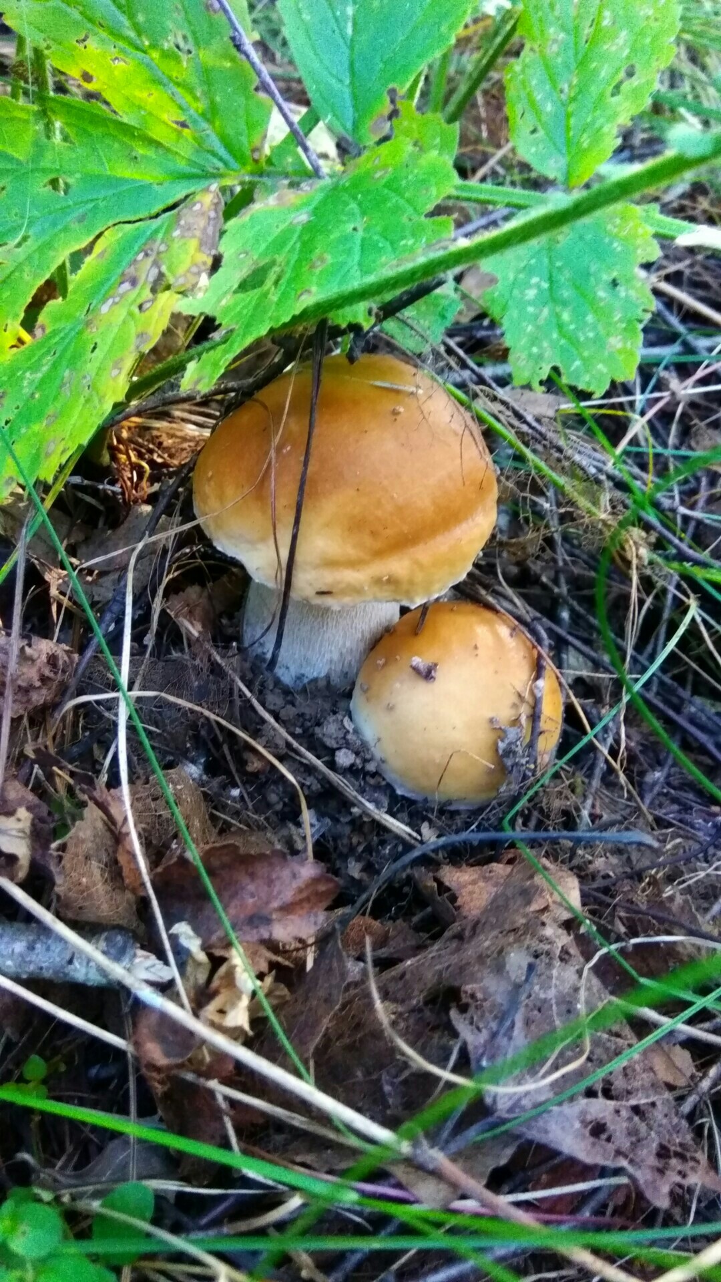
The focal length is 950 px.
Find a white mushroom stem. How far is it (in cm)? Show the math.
Position in the image: (314, 636)
Edge pixels: (243, 629), (377, 640)
Span in the image = √((377 − 243)² + (640 − 629)²) = 134 px
Physical span ≈ 3.7 cm
Distance = focal length × physical span / span in the image = 950 × 3.7 / 134 = 26.2 cm
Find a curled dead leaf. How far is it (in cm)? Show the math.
Position in the image: (498, 1022)
Edge pixels: (390, 968), (717, 1176)
Span in the image = √((717 − 390)² + (1176 − 968)²) = 388 px
Physical span ≈ 7.8 cm
Distance = focal length × physical span / span in the image = 950 × 7.8 / 388 = 19.1 cm
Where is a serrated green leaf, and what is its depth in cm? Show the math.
Position in the image: (322, 241)
Edge pixels: (183, 382), (445, 139)
Span in the image = √((445 − 183)² + (382 − 139)²) = 357 px
Physical span ≈ 6.7 cm
Distance = focal length × physical span / span in the image = 950 × 6.7 / 357 = 17.8 cm
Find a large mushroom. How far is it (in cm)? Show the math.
Position in the image: (350, 507)
Edge pixels: (266, 660), (417, 370)
Span in the image = √((417 − 266)² + (660 − 370)²) = 327 px
Physical span ≈ 7.8 cm
Distance = focal length × physical span / span in the image = 950 × 7.8 / 327 = 22.7 cm
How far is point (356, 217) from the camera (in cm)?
17.8
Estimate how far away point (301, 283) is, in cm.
17.4
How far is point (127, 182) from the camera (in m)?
0.204
